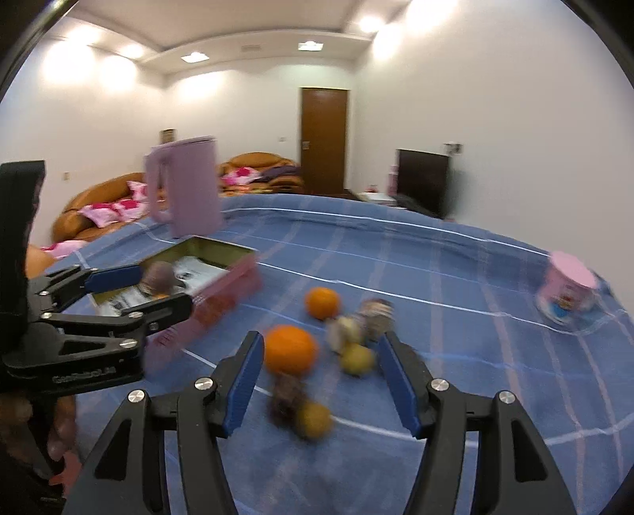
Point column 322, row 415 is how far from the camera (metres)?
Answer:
About 0.139 metres
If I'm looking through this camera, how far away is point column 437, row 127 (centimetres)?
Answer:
About 152.5 centimetres
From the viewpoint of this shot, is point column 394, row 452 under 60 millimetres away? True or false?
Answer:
False
